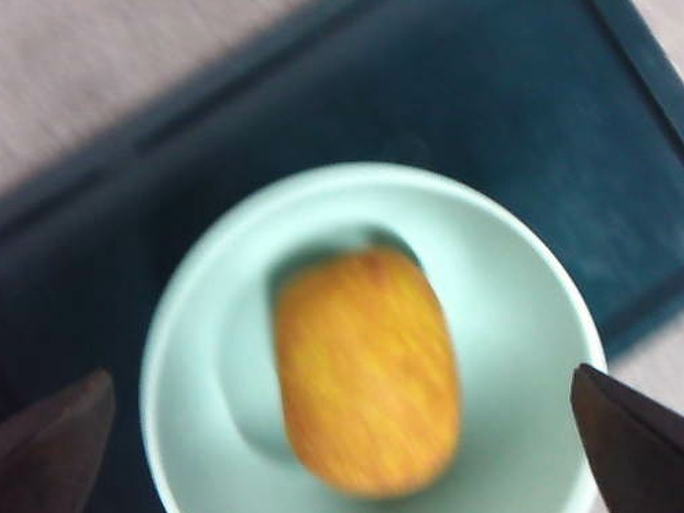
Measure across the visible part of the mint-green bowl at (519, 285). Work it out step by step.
True size: about 12.7 cm
Edge pixels: (144, 363), (605, 363)
Apparent size = 605 - 144 = 461 px
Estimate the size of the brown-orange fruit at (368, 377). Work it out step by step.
True size: about 7.4 cm
Edge pixels: (350, 251), (386, 496)
Apparent size = sqrt((386 - 350)^2 + (496 - 251)^2) = 248 px
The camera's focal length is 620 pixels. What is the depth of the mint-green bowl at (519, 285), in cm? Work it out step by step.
Distance from the camera = focal length * true size / apparent size = 620 * 12.7 / 461 = 17.1 cm
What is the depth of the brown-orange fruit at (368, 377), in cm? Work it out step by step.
Distance from the camera = focal length * true size / apparent size = 620 * 7.4 / 248 = 18.5 cm
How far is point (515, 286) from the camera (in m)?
0.19
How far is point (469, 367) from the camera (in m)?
0.21
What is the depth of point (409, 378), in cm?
18.3
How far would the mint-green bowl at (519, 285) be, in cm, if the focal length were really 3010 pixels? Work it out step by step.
Distance from the camera = focal length * true size / apparent size = 3010 * 12.7 / 461 = 82.9 cm
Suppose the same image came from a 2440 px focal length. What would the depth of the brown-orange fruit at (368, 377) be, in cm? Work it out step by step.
Distance from the camera = focal length * true size / apparent size = 2440 * 7.4 / 248 = 72.8 cm
